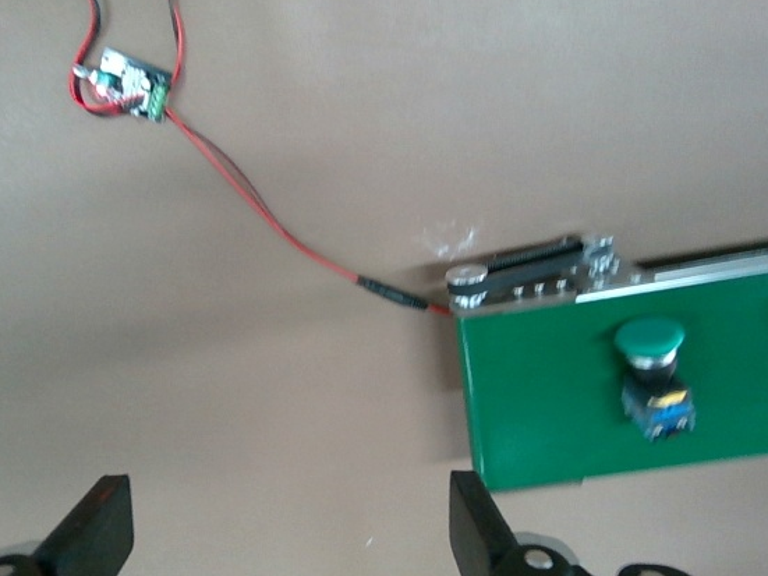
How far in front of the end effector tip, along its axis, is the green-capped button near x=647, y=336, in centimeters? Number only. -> 19.7
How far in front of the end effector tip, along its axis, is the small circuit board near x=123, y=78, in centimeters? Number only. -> 22.6
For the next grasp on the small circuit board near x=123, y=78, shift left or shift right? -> left
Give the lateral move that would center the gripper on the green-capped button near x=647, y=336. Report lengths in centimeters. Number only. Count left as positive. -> -22.4
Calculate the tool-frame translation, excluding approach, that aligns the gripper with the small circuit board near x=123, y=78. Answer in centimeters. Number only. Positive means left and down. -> 13.2, -18.4
